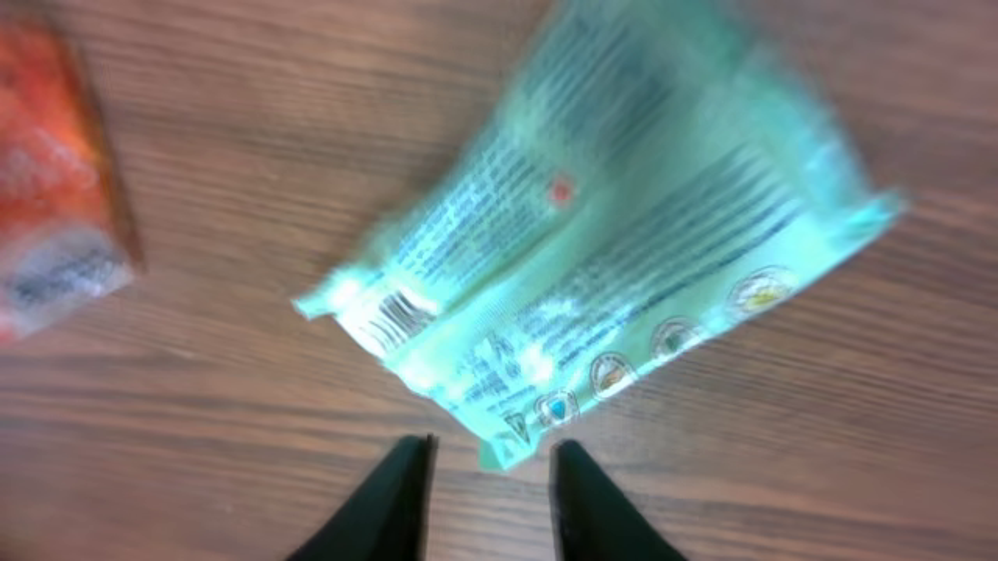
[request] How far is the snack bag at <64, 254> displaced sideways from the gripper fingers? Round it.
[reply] Around 12 centimeters left.
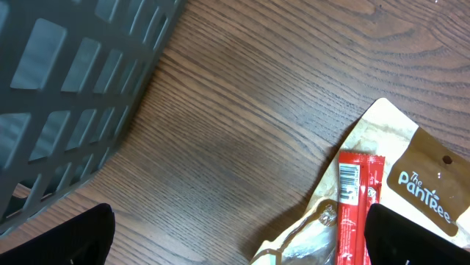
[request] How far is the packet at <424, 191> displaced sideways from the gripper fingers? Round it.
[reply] Around 16 centimeters right.
